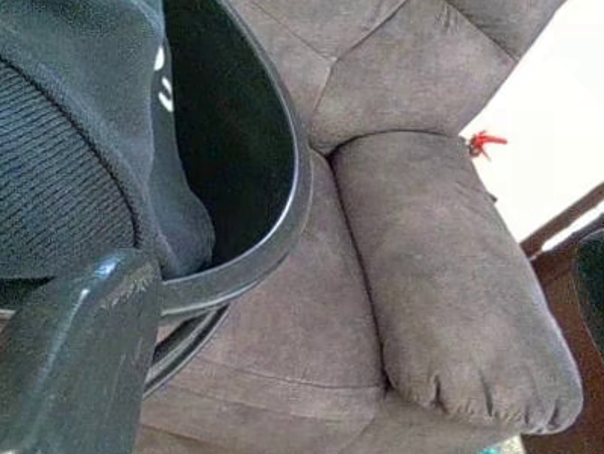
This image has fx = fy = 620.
The image puts the spot at pixel [583, 294] at a depth of 10.3 centimeters.
In camera coordinates, the spot at pixel [152, 292] has a depth of 9.4 centimeters.
From the lens, the spot at pixel [59, 356] is about 6.1 centimeters away.
The spot at pixel [279, 218] has a depth from the camera of 25.0 centimeters.
The estimated depth of the spot at pixel [227, 32] from the camera is 34.6 centimeters.
